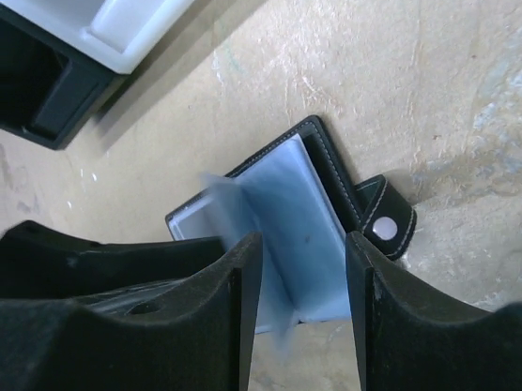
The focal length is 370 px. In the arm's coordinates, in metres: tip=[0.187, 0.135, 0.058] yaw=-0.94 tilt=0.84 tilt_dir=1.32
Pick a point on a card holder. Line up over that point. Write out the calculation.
Card holder: pixel (370, 207)
Spot straight below the gripper: (350, 215)
Error right in the image ≈ 0.014 m
Error up in the image ≈ 0.009 m
Image right, in the arm's axes = (cos(yaw), sin(yaw)) = (cos(-0.94), sin(-0.94)) = (0.590, -0.808)
Image up, in the arm's axes = (-sin(yaw), cos(yaw)) = (0.808, 0.590)
Move = error right × image right + error up × image up = 0.014 × (0.590, -0.808) + 0.009 × (0.808, 0.590) = (0.016, -0.006) m
New position = tip + move = (0.187, 0.135) + (0.016, -0.006) = (0.203, 0.129) m
Length of the move = √(0.016² + (-0.006)²) = 0.017 m
Already lined up (within 0.02 m)? 0.017 < 0.02, so yes
